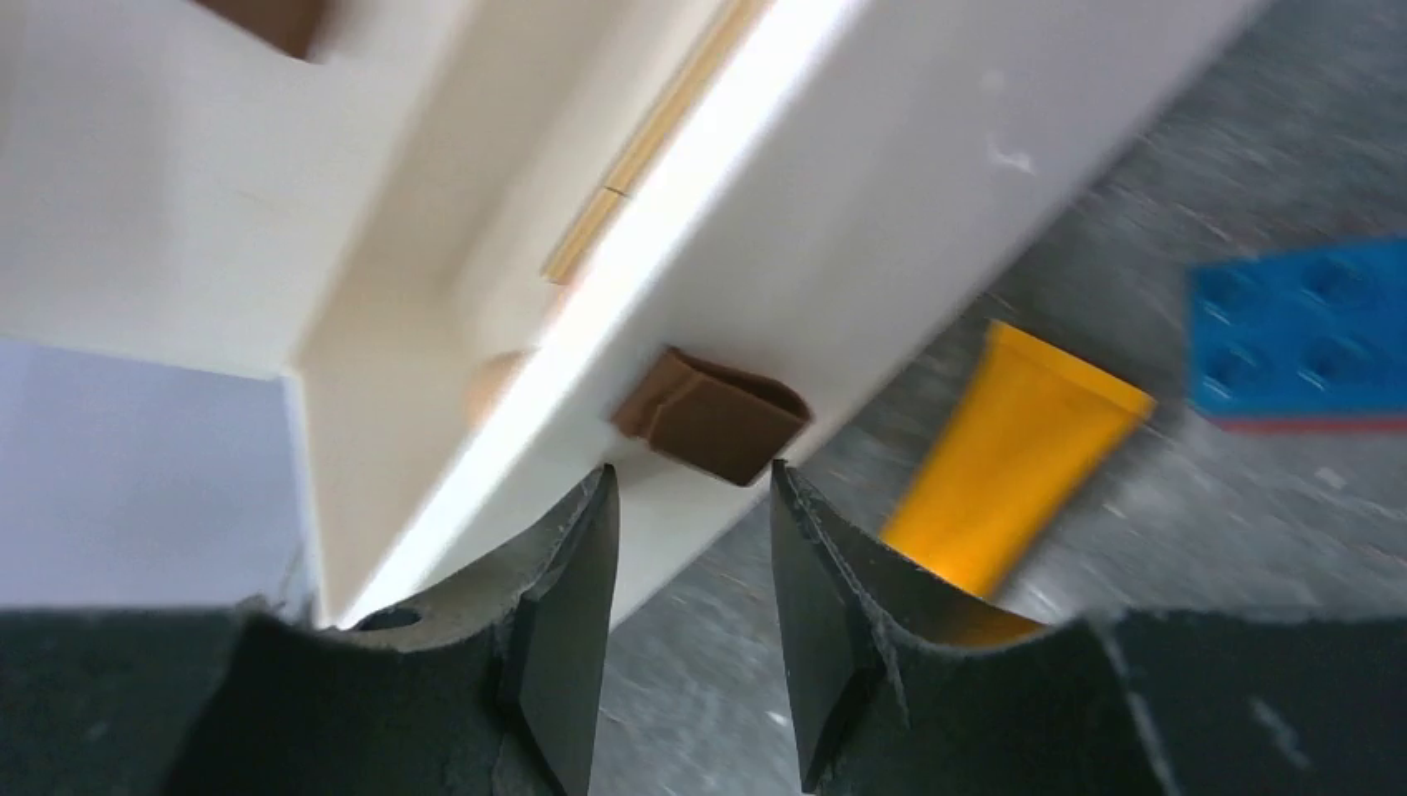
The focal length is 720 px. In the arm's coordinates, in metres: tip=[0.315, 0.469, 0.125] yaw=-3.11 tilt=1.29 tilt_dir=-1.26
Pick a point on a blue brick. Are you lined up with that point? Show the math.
Blue brick: pixel (1296, 324)
Going straight down, the gripper lands at: (910, 521)
Error right in the picture: about 0.099 m
Error up in the picture: about 0.028 m
Picture right, in the arm's axes = (cos(yaw), sin(yaw)) = (cos(-3.11), sin(-3.11)) = (-1.000, -0.032)
Picture up, in the arm's axes = (-sin(yaw), cos(yaw)) = (0.032, -1.000)
Move = error right * picture right + error up * picture up = 0.099 * (-1.000, -0.032) + 0.028 * (0.032, -1.000) = (-0.098, -0.031) m
Target = tip + move = (0.315, 0.469) + (-0.098, -0.031) = (0.217, 0.438) m
Length of the move = sqrt((-0.098)^2 + (-0.031)^2) = 0.103 m
Lined up (within 0.02 m)? 0.103 >= 0.02, so no
